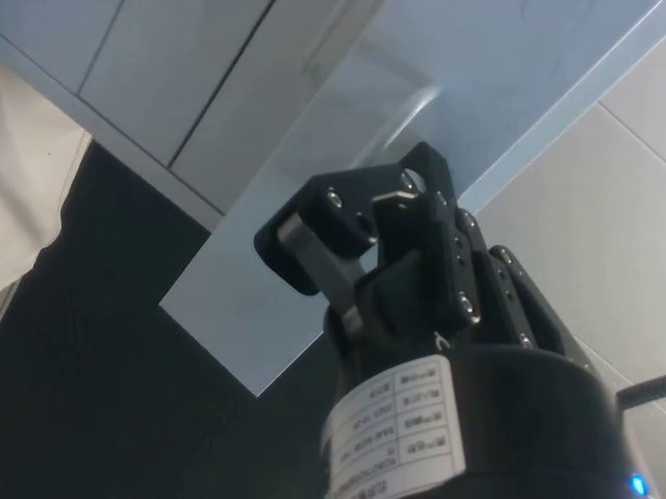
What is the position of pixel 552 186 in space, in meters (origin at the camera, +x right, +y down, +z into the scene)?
(0.439, -0.150, 1.286)

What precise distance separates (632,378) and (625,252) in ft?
1.181

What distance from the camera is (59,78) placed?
430 millimetres

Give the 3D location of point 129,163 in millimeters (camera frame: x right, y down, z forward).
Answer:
(-144, -68, 447)

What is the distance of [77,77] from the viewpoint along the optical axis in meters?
0.425

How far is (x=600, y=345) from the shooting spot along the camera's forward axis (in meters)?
1.465

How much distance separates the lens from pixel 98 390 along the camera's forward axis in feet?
3.671

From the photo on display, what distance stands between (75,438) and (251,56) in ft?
2.895

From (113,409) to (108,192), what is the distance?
0.418 meters

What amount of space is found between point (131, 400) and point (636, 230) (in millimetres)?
1034

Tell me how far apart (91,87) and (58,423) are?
2.609 ft

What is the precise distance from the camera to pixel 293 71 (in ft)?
1.234

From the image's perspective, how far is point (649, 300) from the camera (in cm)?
137.4

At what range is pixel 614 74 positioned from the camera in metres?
0.320

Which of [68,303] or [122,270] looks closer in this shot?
[68,303]

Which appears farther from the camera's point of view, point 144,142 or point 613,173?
point 613,173

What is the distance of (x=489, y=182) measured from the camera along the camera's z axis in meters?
0.364

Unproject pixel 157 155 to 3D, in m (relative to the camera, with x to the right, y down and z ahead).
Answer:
(-0.122, -0.073, 0.437)

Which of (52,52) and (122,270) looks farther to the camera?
(122,270)

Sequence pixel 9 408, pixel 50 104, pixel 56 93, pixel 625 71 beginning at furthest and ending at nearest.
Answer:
pixel 9 408, pixel 50 104, pixel 56 93, pixel 625 71

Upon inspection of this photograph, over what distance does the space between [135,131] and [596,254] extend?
1142 millimetres

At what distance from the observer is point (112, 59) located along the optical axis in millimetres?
410

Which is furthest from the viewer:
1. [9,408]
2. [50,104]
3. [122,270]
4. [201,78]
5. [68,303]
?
[122,270]
